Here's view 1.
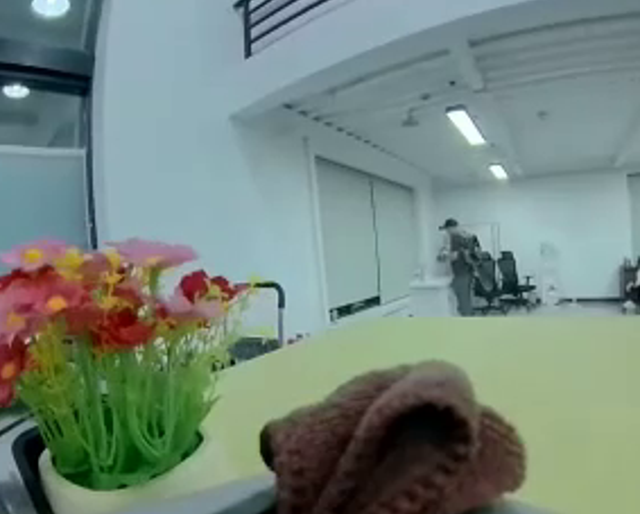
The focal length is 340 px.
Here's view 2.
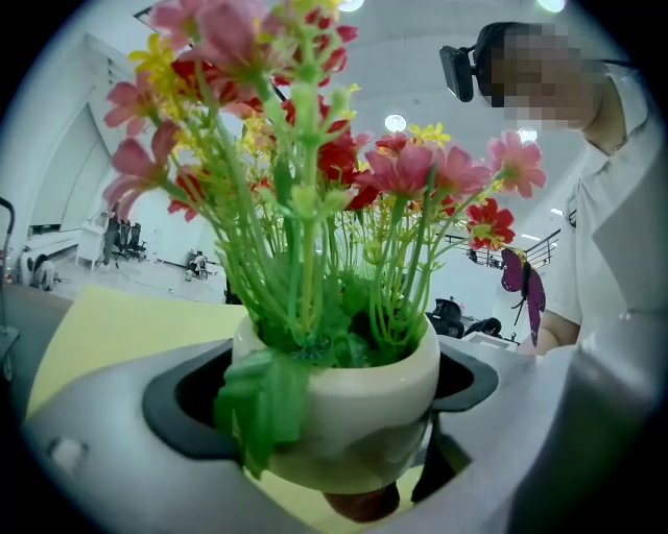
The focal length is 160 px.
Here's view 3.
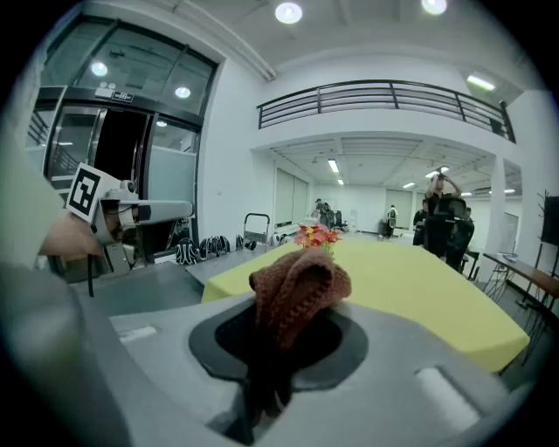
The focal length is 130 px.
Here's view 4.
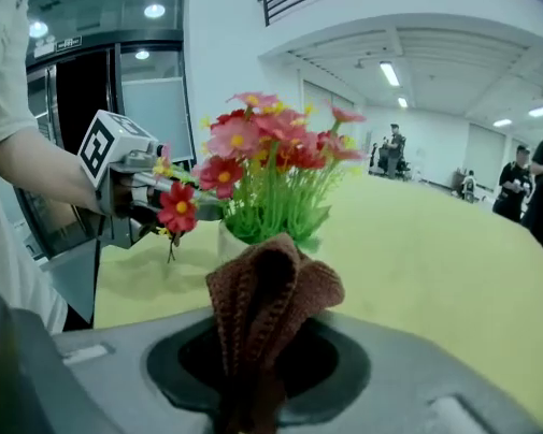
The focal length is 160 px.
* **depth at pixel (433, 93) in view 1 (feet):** 11.1
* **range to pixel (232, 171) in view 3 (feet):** 8.8
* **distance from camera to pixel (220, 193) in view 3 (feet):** 8.3
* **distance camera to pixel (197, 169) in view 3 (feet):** 7.3
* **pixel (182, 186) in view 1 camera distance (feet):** 8.9
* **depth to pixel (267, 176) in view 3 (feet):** 12.2
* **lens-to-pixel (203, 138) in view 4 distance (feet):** 6.9
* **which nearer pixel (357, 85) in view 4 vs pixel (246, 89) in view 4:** pixel (246, 89) in view 4
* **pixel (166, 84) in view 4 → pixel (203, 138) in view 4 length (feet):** 3.3
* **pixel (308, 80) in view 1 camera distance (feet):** 8.8
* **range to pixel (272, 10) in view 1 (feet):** 9.6
